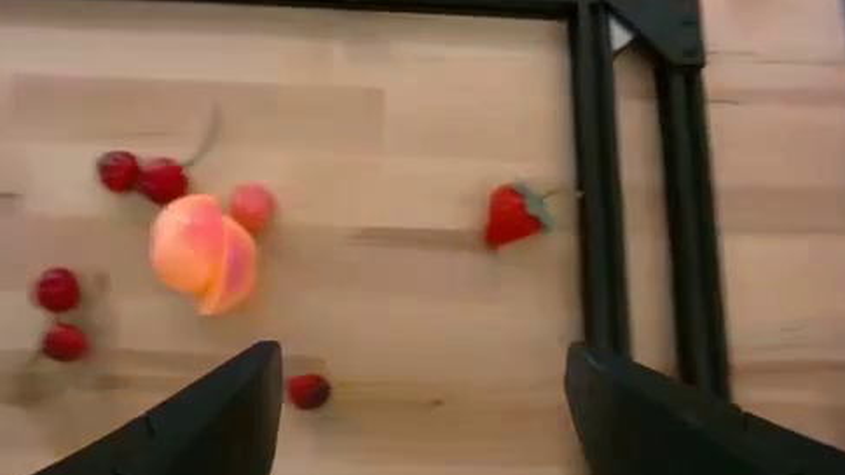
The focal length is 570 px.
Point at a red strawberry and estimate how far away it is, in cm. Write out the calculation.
Pixel: (519, 219)
Endpoints: (487, 221), (543, 200)
Span in the image = √((543 − 487)² + (221 − 200)²) = 60 px
Actual span ≈ 3.4 cm
Depth = focal length × actual span / span in the image = 570 × 3.4 / 60 = 32.3 cm
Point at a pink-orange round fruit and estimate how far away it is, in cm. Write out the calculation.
Pixel: (205, 250)
Endpoints: (161, 212), (245, 296)
Span in the image = √((245 − 161)² + (296 − 212)²) = 119 px
Actual span ≈ 6.1 cm
Depth = focal length × actual span / span in the image = 570 × 6.1 / 119 = 29.2 cm
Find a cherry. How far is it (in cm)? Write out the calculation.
Pixel: (58, 285)
Endpoints: (57, 268), (57, 311)
Span in the image = 311 − 268 = 43 px
Actual span ≈ 2.3 cm
Depth = focal length × actual span / span in the image = 570 × 2.3 / 43 = 30.5 cm
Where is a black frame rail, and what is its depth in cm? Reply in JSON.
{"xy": [652, 0], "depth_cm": 34.2}
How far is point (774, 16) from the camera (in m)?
0.369
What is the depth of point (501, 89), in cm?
35.3
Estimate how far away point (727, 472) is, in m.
0.066
